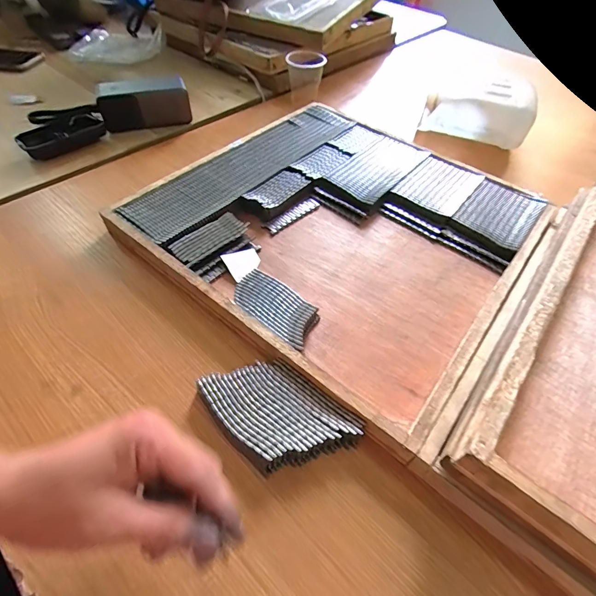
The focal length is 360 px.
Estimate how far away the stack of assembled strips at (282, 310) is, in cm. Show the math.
Endpoints: (240, 280), (310, 331)
Real size ≈ 8.3 cm
Apparent size = sqrt((310 - 240)^2 + (331 - 280)^2) = 87 px
Distance = focal length * real size / apparent size = 360 * 8.3 / 87 = 34.3 cm
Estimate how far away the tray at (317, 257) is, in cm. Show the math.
Endpoints: (122, 202), (444, 446)
Real size ≈ 48.9 cm
Apparent size = sqrt((444 - 122)^2 + (446 - 202)^2) = 404 px
Distance = focal length * real size / apparent size = 360 * 48.9 / 404 = 43.6 cm
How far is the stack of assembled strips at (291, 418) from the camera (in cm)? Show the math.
Endpoints: (197, 380), (364, 433)
Real size ≈ 14.0 cm
Apparent size = sqrt((364 - 197)^2 + (433 - 380)^2) = 175 px
Distance = focal length * real size / apparent size = 360 * 14.0 / 175 = 28.8 cm
